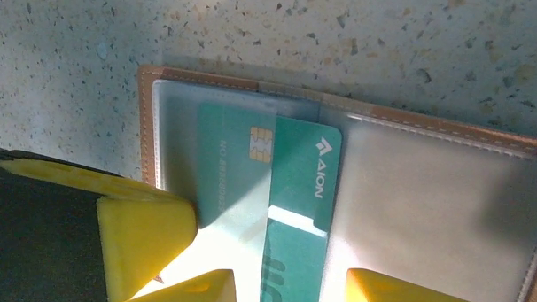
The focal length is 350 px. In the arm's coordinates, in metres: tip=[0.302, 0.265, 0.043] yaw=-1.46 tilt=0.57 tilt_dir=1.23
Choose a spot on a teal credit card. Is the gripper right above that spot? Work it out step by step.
Teal credit card: at (306, 147)
Where the gripper would land: (327, 248)
Error right in the image ≈ -0.007 m
Error up in the image ≈ 0.034 m
Image right, in the arm's axes = (cos(yaw), sin(yaw)) = (cos(-1.46), sin(-1.46)) = (0.111, -0.994)
Image up, in the arm's axes = (-sin(yaw), cos(yaw)) = (0.994, 0.111)
Move = error right * image right + error up * image up = -0.007 * (0.111, -0.994) + 0.034 * (0.994, 0.111) = (0.033, 0.011) m
Target = tip + move = (0.302, 0.265) + (0.033, 0.011) = (0.335, 0.276) m
Distance to move = sqrt(0.033^2 + 0.011^2) = 0.035 m
Lined up (within 0.02 m)? 0.035 >= 0.02, so no
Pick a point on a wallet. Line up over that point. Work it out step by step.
Wallet: at (452, 207)
Where the gripper would land: (327, 248)
Error right in the image ≈ 0.035 m
Error up in the image ≈ 0.020 m
Image right, in the arm's axes = (cos(yaw), sin(yaw)) = (cos(-1.46), sin(-1.46)) = (0.111, -0.994)
Image up, in the arm's axes = (-sin(yaw), cos(yaw)) = (0.994, 0.111)
Move = error right * image right + error up * image up = 0.035 * (0.111, -0.994) + 0.020 * (0.994, 0.111) = (0.024, -0.033) m
Target = tip + move = (0.302, 0.265) + (0.024, -0.033) = (0.326, 0.232) m
Distance to move = sqrt(0.024^2 + (-0.033)^2) = 0.041 m
Lined up before the move (within 0.02 m)? 0.041 >= 0.02, so no
